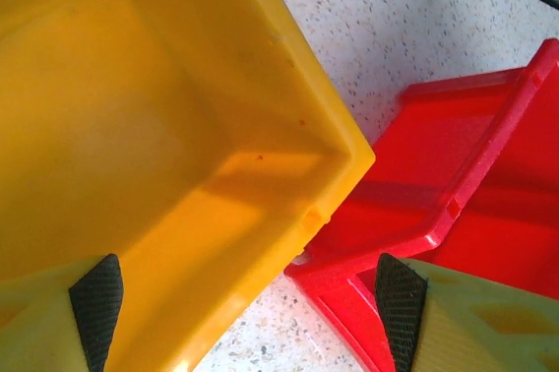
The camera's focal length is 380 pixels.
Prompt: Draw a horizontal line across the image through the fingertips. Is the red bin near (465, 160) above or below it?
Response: Above.

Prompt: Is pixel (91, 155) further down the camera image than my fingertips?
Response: No.

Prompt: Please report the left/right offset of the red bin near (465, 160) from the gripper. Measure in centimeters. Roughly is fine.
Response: 9 centimeters to the right.

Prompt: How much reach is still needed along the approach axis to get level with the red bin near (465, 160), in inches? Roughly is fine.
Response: Approx. 3 inches.

